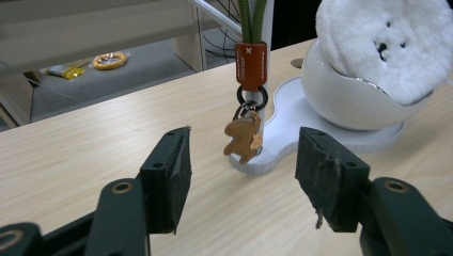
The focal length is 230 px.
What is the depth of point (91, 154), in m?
0.28
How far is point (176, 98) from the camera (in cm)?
36.6
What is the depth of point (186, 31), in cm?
145.6
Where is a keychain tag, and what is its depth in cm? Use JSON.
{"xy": [250, 51], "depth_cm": 17.4}
